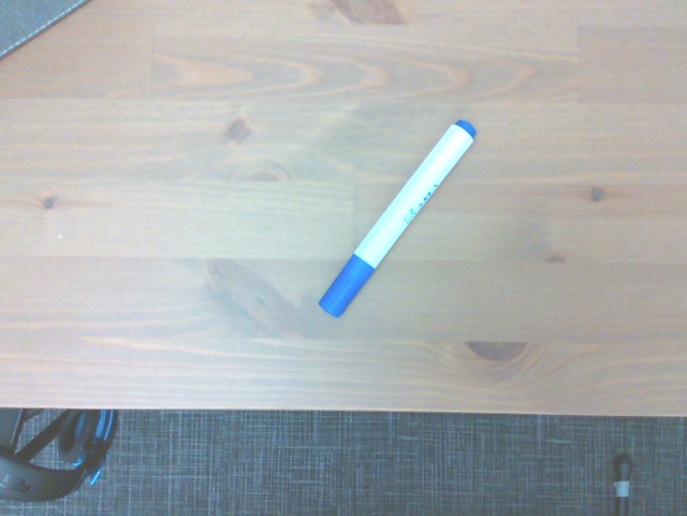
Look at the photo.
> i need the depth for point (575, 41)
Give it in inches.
14.7 inches
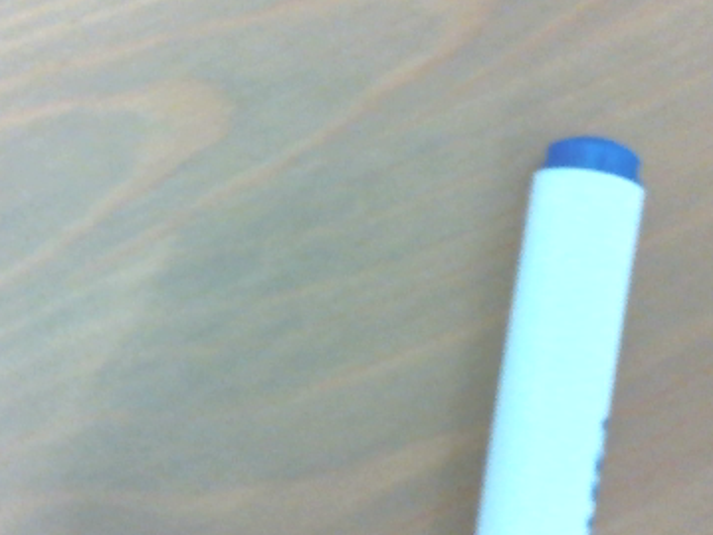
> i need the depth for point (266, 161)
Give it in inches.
6.9 inches
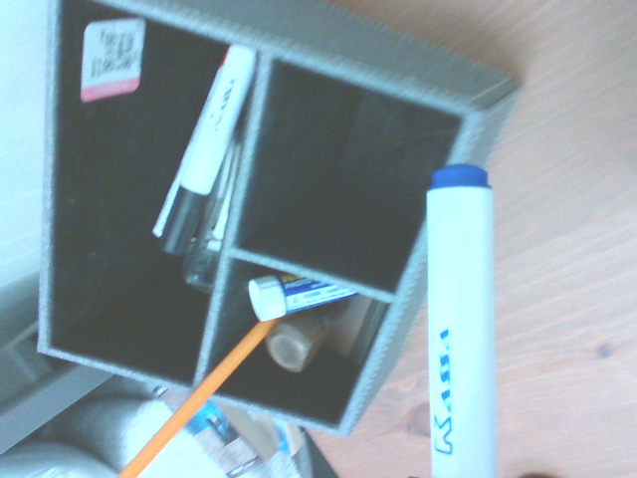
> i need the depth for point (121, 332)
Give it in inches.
11.8 inches
